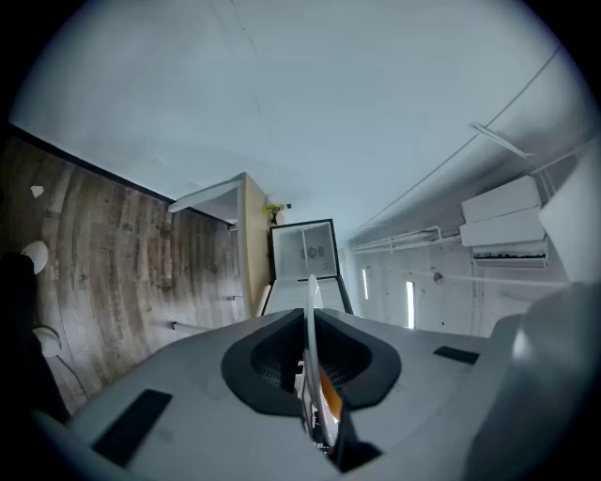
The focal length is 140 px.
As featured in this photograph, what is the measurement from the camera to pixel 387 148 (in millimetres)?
620

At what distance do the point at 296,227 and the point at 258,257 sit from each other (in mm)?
343

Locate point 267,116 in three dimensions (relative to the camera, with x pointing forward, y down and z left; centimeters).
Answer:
(41.4, -45.5, 13.0)

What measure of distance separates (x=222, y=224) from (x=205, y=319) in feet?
3.334

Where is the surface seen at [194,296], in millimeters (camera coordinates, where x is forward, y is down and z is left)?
(984, 483, 913)

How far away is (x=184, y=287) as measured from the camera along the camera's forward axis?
0.902 metres

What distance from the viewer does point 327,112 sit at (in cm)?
42.1

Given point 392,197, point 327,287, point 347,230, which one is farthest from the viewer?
point 347,230

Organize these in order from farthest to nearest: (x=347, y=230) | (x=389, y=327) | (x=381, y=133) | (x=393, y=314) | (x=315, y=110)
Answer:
(x=393, y=314) → (x=347, y=230) → (x=381, y=133) → (x=315, y=110) → (x=389, y=327)

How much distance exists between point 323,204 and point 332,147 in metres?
0.786

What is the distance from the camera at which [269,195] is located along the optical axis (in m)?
1.095

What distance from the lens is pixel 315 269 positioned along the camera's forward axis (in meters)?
1.101

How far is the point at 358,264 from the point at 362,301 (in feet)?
4.658

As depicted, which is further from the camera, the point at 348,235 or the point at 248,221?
the point at 348,235

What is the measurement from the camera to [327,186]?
1.036 m

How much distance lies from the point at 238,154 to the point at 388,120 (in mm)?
696

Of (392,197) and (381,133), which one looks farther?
(392,197)

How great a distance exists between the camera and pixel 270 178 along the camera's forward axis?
2.807 ft

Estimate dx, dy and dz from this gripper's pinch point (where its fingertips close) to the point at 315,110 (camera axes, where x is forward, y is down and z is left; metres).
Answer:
(0.302, -0.529, -0.038)

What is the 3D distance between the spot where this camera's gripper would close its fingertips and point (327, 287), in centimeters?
71.3

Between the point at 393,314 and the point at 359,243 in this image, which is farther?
the point at 359,243

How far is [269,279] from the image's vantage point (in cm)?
92.7

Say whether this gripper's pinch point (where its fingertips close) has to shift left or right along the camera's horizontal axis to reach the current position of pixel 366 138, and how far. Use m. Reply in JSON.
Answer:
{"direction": "right", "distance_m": 0.299}

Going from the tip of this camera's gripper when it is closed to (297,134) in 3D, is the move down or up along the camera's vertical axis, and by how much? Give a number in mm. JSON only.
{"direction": "up", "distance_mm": 506}

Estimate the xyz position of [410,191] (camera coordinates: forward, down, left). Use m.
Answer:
(1.131, -0.468, -1.044)

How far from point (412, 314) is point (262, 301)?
2833mm

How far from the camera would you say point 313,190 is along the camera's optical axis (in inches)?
42.74
